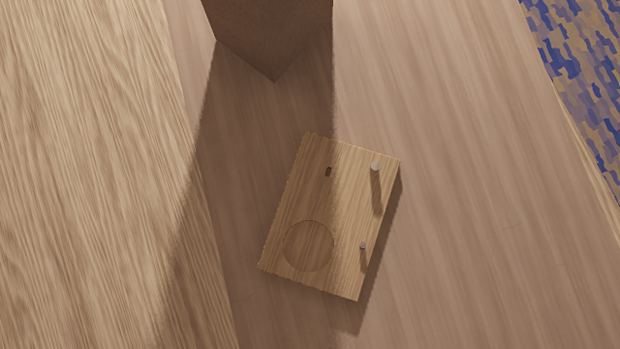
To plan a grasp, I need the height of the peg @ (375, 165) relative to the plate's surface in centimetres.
1.5 cm.
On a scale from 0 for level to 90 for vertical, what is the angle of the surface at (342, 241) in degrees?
0 deg.
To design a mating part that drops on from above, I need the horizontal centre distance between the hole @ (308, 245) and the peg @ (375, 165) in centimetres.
7.8 cm.
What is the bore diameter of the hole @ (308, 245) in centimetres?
4.0 cm.
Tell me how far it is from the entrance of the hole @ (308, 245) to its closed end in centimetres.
0.3 cm.
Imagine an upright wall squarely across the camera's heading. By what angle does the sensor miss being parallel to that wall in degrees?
75 deg.
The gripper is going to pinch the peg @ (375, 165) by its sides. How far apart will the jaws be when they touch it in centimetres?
0.8 cm.
